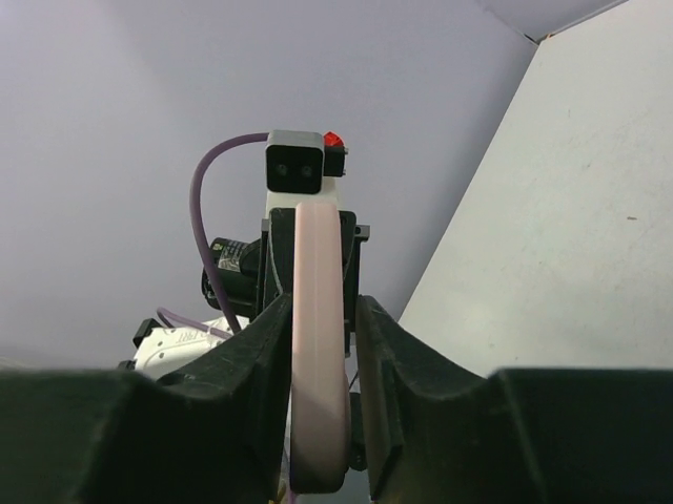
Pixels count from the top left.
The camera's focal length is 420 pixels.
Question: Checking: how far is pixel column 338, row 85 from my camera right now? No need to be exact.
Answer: about 80 centimeters

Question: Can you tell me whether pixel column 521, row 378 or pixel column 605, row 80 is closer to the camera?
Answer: pixel column 521, row 378

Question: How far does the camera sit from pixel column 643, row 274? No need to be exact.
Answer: about 41 centimeters

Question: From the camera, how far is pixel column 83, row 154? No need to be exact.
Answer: about 73 centimeters

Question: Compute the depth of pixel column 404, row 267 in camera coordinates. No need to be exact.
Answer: about 89 centimeters

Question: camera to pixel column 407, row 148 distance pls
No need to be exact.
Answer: about 85 centimeters

